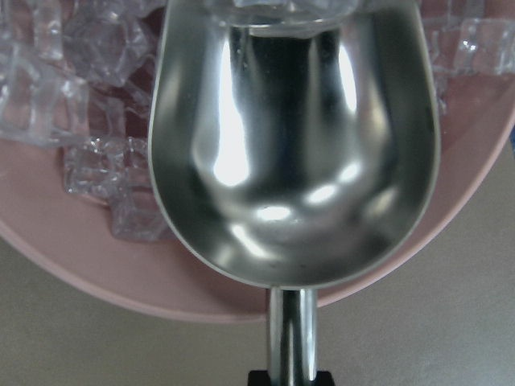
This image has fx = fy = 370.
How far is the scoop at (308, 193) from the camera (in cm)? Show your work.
Physical size ≈ 9.7 cm
Edge pixels: (156, 193), (430, 193)
Size in pixels = 430 - 156 = 274 px
Depth = focal length * physical size / size in pixels = 370 * 9.7 / 274 = 13.1 cm
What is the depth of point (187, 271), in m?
0.16
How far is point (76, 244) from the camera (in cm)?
14.1
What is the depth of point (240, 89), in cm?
14.0
